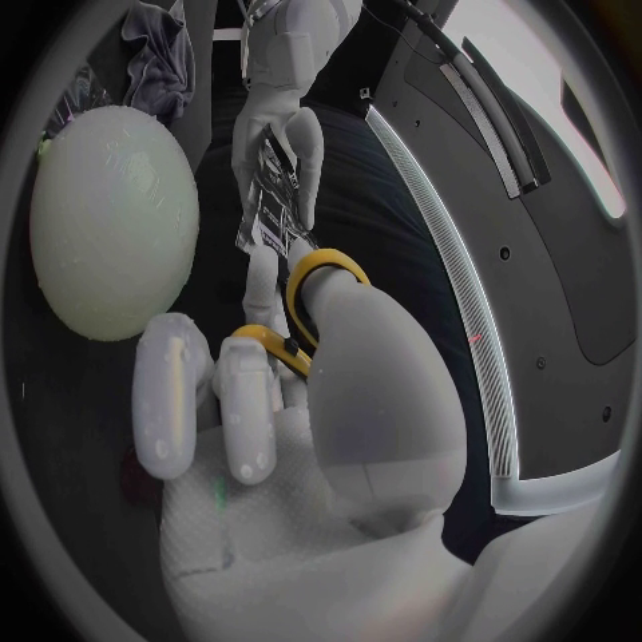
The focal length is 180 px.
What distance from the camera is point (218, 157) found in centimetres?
82.4

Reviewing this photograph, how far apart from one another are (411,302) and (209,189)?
1218mm

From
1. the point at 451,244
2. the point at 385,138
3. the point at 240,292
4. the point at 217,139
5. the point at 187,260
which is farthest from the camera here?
the point at 385,138

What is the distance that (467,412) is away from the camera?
3.021 ft

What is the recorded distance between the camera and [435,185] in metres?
1.21

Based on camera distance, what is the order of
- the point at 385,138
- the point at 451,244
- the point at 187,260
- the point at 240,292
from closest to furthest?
the point at 187,260
the point at 240,292
the point at 451,244
the point at 385,138

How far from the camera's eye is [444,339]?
101.2cm

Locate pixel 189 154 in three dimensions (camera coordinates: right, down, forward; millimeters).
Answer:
(-331, -348, 326)

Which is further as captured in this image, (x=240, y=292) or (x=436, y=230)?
(x=436, y=230)

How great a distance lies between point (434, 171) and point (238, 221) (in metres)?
1.63

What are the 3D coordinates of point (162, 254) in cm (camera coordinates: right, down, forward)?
(-10.5, -3.6, 9.5)

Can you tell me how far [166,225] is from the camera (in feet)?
0.30

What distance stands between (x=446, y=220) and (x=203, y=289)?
170.6 cm

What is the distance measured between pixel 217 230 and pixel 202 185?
0.30 m

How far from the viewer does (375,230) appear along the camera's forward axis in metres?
1.05

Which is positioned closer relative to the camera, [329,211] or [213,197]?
[213,197]

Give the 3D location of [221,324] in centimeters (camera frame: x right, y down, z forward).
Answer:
(-33.0, 1.2, 58.2)

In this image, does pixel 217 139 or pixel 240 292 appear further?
pixel 217 139

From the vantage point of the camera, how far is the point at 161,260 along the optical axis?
9.5 cm

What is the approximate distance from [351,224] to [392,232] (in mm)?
354

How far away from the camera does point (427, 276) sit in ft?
3.70

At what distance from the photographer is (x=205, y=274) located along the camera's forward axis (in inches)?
23.84

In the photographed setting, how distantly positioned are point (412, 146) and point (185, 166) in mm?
2089
